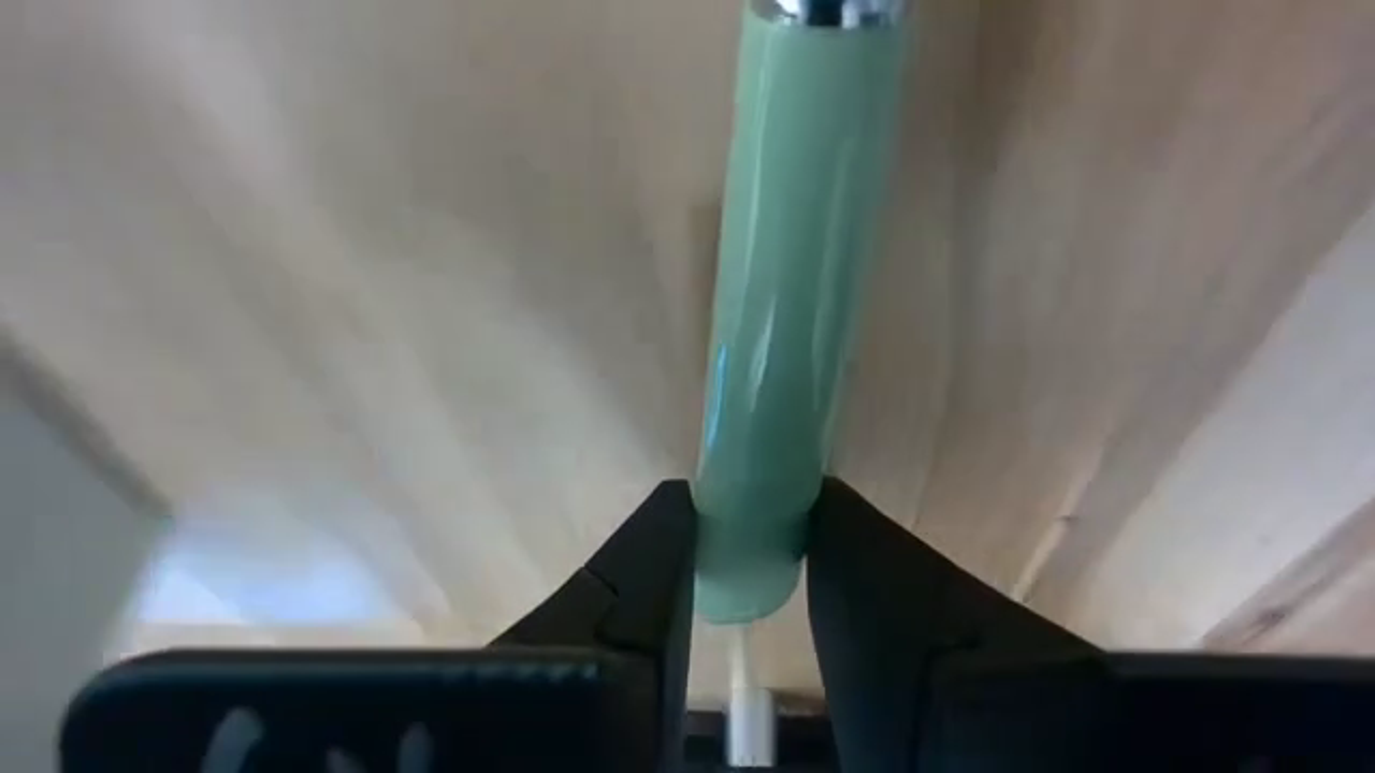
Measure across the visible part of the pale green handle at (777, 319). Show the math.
True size ≈ 1.5 cm
Opposite edges: (714, 312), (851, 329)
Apparent size = √((851 − 714)² + (329 − 312)²) = 138 px
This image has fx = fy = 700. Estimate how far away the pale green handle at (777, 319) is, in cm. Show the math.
Depth = focal length × true size / apparent size = 700 × 1.5 / 138 = 7.6 cm
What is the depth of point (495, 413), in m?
0.104
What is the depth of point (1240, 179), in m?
0.068
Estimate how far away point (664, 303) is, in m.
0.086
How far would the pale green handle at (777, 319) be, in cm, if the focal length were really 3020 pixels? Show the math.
Depth = focal length × true size / apparent size = 3020 × 1.5 / 138 = 32.8 cm
